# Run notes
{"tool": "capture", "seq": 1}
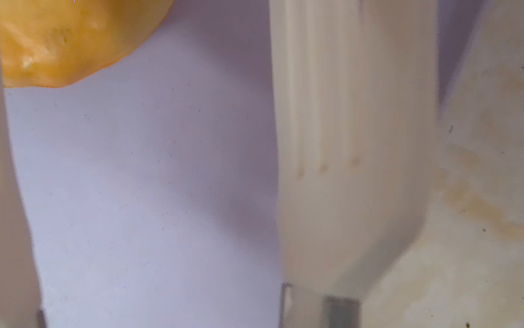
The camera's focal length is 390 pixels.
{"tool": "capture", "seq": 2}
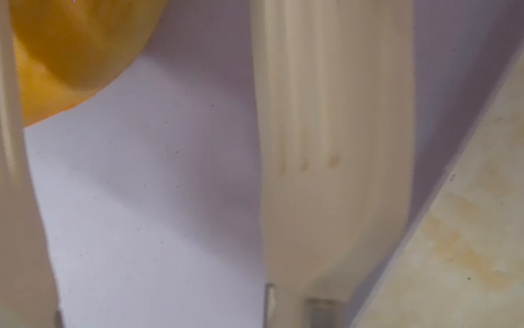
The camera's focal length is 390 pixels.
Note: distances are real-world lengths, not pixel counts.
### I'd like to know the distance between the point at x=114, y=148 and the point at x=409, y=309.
14.9cm

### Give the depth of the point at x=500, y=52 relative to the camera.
15.3cm

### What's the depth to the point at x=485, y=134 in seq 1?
20.0cm

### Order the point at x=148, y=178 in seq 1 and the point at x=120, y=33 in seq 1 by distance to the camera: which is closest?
the point at x=120, y=33 in seq 1

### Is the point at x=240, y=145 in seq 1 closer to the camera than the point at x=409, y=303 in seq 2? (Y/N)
Y

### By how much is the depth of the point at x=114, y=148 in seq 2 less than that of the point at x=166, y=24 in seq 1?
2.3cm

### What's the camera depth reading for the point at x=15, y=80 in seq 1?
11.1cm

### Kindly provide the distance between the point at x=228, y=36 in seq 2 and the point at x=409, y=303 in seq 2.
13.9cm

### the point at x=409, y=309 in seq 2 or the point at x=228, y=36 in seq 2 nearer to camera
the point at x=228, y=36 in seq 2

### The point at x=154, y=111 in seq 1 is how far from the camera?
14.6cm

